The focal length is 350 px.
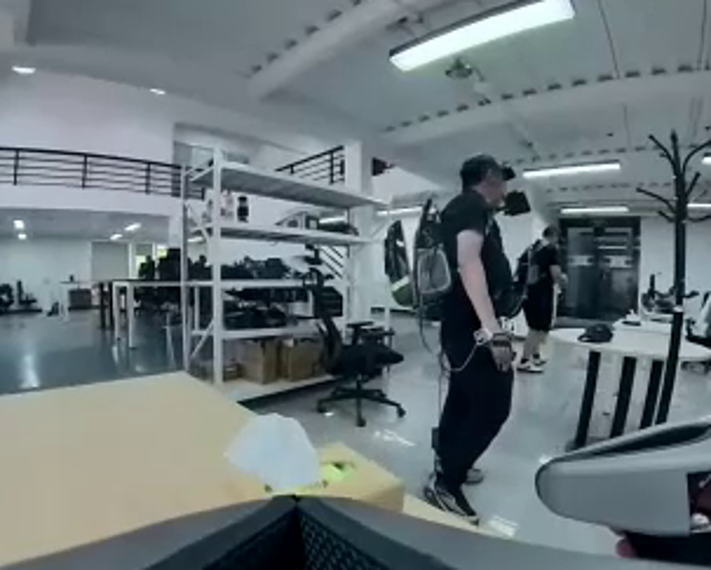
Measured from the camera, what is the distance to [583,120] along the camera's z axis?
3.671 metres

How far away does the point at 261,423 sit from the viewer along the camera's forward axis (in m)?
0.355

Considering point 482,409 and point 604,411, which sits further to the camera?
point 604,411

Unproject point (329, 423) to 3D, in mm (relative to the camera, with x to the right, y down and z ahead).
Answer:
(-165, 967, 2355)

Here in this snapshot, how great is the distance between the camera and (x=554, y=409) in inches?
109.08

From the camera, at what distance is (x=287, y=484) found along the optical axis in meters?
0.306

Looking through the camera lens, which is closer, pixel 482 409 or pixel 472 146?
pixel 482 409

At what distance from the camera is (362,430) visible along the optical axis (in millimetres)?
2285

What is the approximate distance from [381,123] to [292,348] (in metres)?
2.904

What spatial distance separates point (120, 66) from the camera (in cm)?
209.0

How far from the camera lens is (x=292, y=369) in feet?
8.944

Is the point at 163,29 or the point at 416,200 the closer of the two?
the point at 163,29

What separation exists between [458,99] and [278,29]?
1995 millimetres

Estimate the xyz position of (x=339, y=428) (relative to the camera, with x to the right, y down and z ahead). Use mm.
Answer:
(-95, 976, 2298)

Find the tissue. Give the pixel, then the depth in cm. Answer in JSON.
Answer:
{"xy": [278, 451], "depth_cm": 33.4}

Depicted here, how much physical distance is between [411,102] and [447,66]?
2.397 feet

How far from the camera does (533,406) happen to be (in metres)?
2.820

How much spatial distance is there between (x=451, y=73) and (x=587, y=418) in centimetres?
252.9
